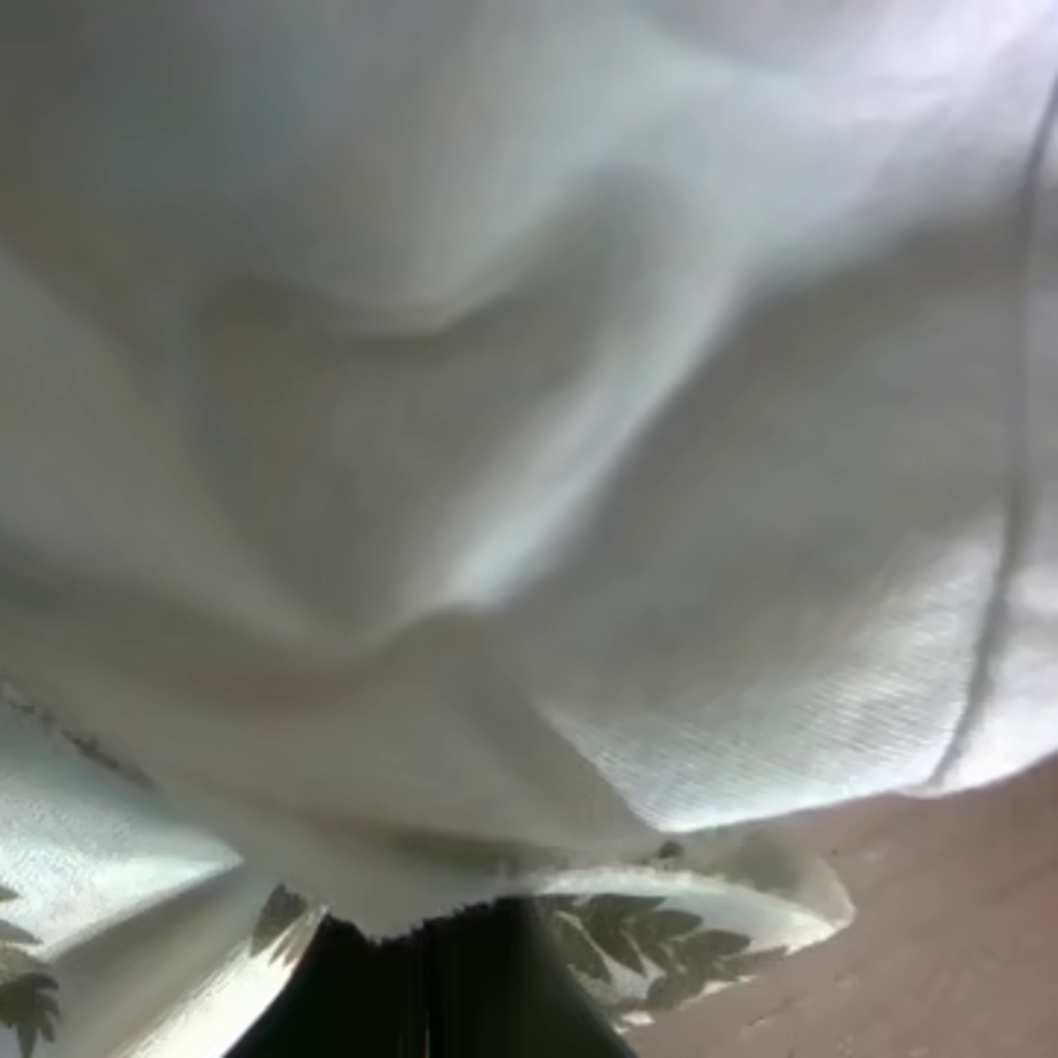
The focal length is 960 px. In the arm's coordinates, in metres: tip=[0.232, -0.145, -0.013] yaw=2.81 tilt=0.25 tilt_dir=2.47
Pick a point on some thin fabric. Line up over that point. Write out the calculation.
Thin fabric: at (360, 456)
Going straight down, the gripper lands at: (423, 873)
Gap right in the image ~ -0.005 m
Gap up in the image ~ 0.049 m
Image right, in the arm's axes = (cos(yaw), sin(yaw)) = (cos(2.81), sin(2.81)) = (-0.946, 0.326)
Image up, in the arm's axes = (-sin(yaw), cos(yaw)) = (-0.326, -0.946)
Move = gap right * image right + gap up * image up = -0.005 * (-0.946, 0.326) + 0.049 * (-0.326, -0.946) = (-0.011, -0.048) m
New position = tip + move = (0.232, -0.145) + (-0.011, -0.048) = (0.221, -0.193) m
Distance to move = sqrt((-0.011)**2 + (-0.048)**2) = 0.049 m
Already lined up (within 0.02 m)? 0.049 >= 0.02, so no
